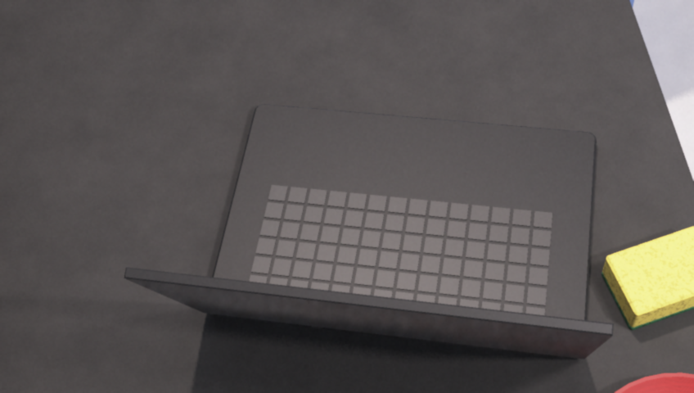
The distance from the camera to the surface at (204, 302) comes out to 81 centimetres.
The camera depth at the surface at (622, 300) is 86 centimetres.
From where the picture was taken, the surface at (286, 187) is about 96 centimetres away.
From where the picture was taken, the surface at (518, 299) is about 88 centimetres away.
The distance of the surface at (518, 299) from the surface at (313, 140) is about 25 centimetres.
